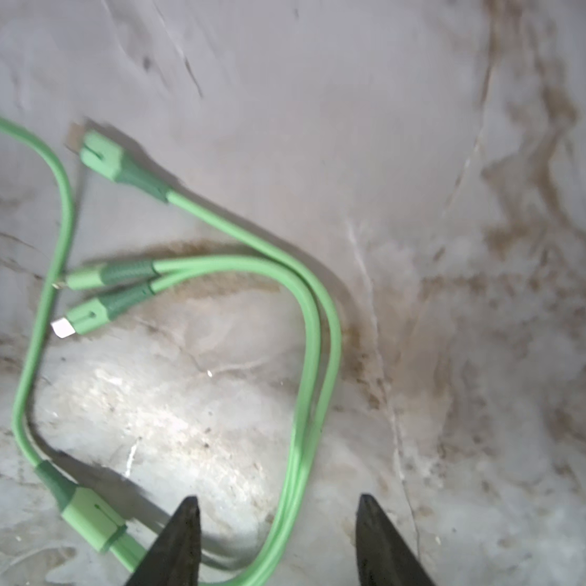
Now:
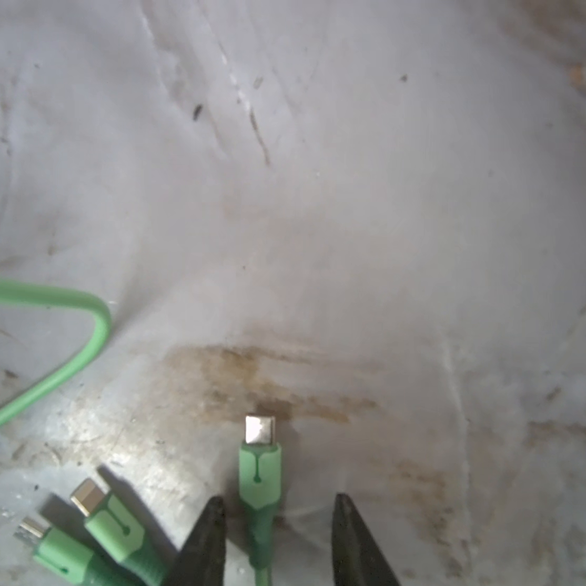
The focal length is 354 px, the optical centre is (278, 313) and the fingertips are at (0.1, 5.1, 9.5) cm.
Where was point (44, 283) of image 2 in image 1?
[54, 207]
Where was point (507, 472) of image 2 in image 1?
[408, 321]
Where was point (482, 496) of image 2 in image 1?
[390, 342]
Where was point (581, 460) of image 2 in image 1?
[467, 306]
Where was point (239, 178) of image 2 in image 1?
[181, 110]
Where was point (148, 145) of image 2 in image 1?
[115, 95]
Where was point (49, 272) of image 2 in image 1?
[56, 199]
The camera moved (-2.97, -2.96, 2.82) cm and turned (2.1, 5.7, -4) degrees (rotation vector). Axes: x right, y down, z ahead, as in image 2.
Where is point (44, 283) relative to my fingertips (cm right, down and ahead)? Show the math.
Match in image 1: (54, 207)
Lens distortion: small
With the camera's turn undone = (54, 207) rotated by (-2.1, -5.7, 4) degrees = (13, 197)
Shift in y = 197 − 283 = -86 px
Pixels from centre = 197 − 313 = -116 px
Depth = (focal length × move down − pixels from centre × move ahead) ÷ shift = (354 × (-2.96) − (-116) × 2.82) ÷ (-86) = (-1047.84 − (-327.12)) ÷ (-86) = -720.72 ÷ (-86) = 8.4 cm
Right of the camera = (x − centre x) × depth ÷ focal length = (44 − 278) × 8.4 ÷ 354 = -5.6 cm
Down from the camera = (y − centre y) × depth ÷ focal length = (283 − 313) × 8.4 ÷ 354 = -0.7 cm
From the fingertips = (right, down, depth) − fingertips = (-5.6, -0.7, 8.4) − (0.1, 5.1, 9.5) = (-5.7, -5.8, -1.1) cm
Between the fingers? no
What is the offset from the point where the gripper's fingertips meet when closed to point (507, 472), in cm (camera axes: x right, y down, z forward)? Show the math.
Match in image 1: (408, 321)
Lens distortion: small
With the camera's turn undone = (408, 321) rotated by (-2.1, -5.7, 4) degrees = (368, 341)
Shift in x = 368 − 507 = -139 px
Pixels from centre = 368 − 278 = 90 px
Depth = (focal length × move right − pixels from centre × move ahead) ÷ shift = (354 × (-2.97) − 90 × 2.82) ÷ (-139) = (-1051.38 − 253.8) ÷ (-139) = -1305.18 ÷ (-139) = 9.4 cm
Right of the camera ≈ 6.1 cm
Down from the camera ≈ 3.9 cm
From the fingertips = (right, down, depth) − fingertips = (6.1, 3.9, 9.4) − (0.1, 5.1, 9.5) = (6.0, -1.2, -0.1) cm
Between the fingers? no
